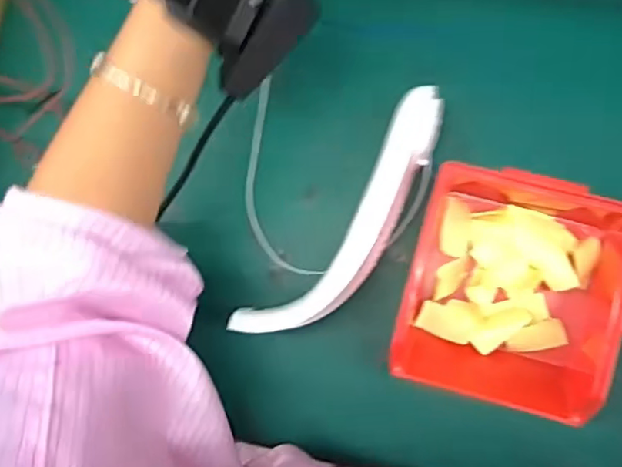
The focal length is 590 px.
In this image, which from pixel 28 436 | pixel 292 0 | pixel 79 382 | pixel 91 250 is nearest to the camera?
pixel 28 436

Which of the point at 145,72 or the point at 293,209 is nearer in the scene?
the point at 145,72

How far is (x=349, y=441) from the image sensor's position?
385 millimetres

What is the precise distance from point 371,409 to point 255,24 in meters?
0.25

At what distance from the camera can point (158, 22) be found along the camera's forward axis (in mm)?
298

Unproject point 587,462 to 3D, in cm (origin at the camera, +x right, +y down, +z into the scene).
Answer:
(18.3, 15.1, 36.0)

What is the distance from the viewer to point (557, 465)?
1.196 feet

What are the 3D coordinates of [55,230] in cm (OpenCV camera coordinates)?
(-12.1, -0.1, 29.9)

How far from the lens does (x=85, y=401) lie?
0.26 metres

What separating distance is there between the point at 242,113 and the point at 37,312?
20.4 cm

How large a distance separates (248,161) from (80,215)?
0.15 meters

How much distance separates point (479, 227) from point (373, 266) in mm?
77

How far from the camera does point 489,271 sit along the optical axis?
0.38 meters

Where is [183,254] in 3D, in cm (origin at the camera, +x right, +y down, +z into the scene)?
(-7.3, 1.3, 35.3)

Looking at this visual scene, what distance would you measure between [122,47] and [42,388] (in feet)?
0.54

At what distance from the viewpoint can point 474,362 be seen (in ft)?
1.22

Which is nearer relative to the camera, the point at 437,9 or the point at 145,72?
the point at 145,72

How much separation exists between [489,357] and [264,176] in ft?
0.67

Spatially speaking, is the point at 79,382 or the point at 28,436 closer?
the point at 28,436

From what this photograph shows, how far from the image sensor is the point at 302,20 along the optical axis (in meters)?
0.34

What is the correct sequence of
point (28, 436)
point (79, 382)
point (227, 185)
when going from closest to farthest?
point (28, 436), point (79, 382), point (227, 185)

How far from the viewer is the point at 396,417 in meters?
0.38

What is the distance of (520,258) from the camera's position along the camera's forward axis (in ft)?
1.22
